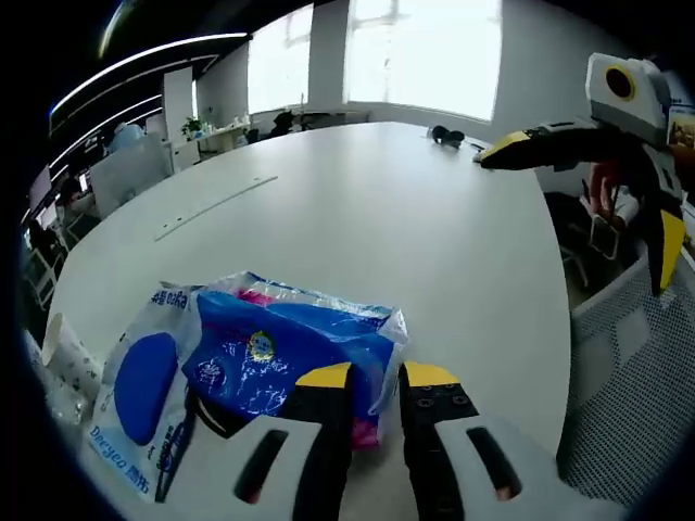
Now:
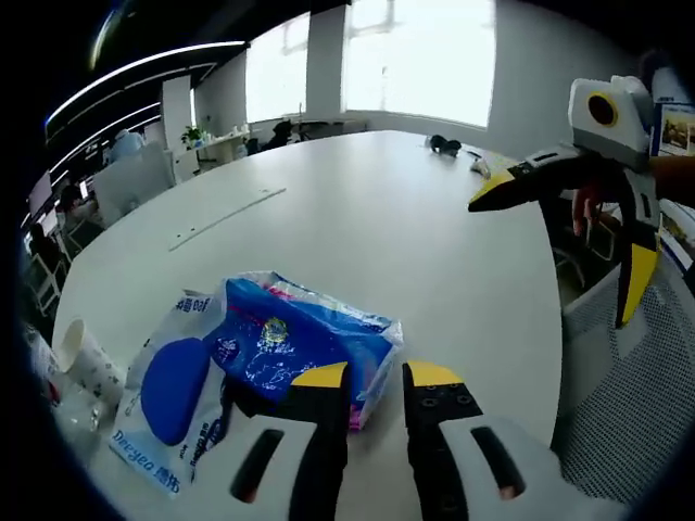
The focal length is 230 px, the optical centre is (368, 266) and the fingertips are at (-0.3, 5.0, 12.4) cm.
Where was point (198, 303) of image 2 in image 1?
[171, 296]
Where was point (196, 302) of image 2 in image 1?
[169, 295]
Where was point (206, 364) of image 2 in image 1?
[175, 361]
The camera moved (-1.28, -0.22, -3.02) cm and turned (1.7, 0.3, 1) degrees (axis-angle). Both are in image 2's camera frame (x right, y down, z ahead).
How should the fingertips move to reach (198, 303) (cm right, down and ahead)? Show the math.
Match in image 1: (171, 296)
Lens distortion: too large to triangulate
Estimated depth ≈ 19.2 cm
Right of the camera ≈ -17.9 cm
Down from the camera ≈ 3.9 cm
From the fingertips = (right, down, depth) − fingertips = (-17.9, 3.9, 19.2) − (-0.3, 5.0, 12.4) = (-17.6, -1.1, 6.8) cm
Between the fingers? no
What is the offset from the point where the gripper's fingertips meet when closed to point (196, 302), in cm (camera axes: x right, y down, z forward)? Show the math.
Match in image 1: (169, 295)
Lens distortion: too large to triangulate
Estimated depth ≈ 19.3 cm
Right of the camera ≈ -18.4 cm
Down from the camera ≈ 3.8 cm
From the fingertips = (right, down, depth) − fingertips = (-18.4, 3.8, 19.3) − (-0.3, 5.0, 12.4) = (-18.1, -1.2, 6.9) cm
Between the fingers? no
